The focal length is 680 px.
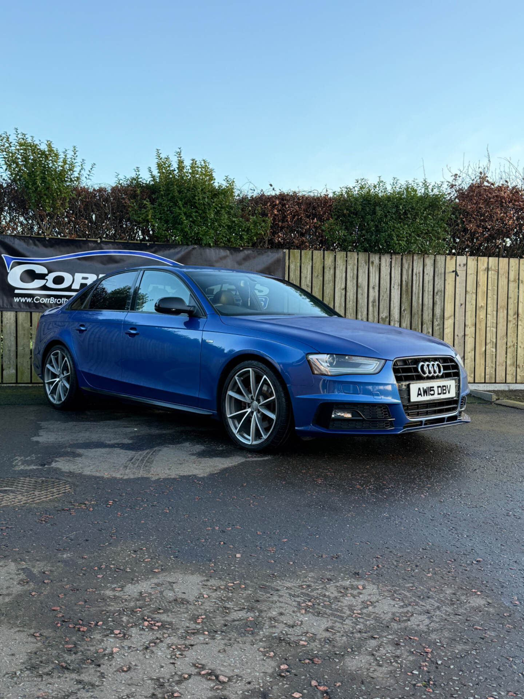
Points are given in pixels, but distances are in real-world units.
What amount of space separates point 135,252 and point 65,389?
309 cm

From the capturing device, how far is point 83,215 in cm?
1141

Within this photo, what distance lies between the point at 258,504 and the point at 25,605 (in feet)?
5.63

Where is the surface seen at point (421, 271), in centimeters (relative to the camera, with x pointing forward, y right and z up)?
(1065, 250, 122)

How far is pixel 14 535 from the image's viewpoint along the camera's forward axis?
140 inches

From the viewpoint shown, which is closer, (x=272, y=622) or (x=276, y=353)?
(x=272, y=622)

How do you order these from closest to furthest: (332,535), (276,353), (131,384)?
(332,535) → (276,353) → (131,384)

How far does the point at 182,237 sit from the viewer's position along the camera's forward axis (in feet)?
35.6

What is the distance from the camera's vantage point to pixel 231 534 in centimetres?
362

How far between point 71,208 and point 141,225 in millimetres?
1200

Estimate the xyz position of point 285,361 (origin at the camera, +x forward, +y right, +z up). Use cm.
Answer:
(531, 19, -9)

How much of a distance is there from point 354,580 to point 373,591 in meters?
0.13

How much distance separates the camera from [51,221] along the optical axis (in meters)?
11.1

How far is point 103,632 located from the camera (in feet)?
8.23

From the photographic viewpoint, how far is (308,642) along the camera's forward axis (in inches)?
97.0

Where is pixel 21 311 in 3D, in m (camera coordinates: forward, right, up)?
(9.85, -3.48, 0.55)

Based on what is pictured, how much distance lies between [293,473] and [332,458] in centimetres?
60

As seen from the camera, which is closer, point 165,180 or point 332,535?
point 332,535

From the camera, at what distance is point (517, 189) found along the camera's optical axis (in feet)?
41.8

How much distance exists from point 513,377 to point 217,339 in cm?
660

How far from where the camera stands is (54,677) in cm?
221

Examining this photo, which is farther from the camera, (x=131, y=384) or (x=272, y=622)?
(x=131, y=384)

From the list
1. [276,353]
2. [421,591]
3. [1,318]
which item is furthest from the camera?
[1,318]
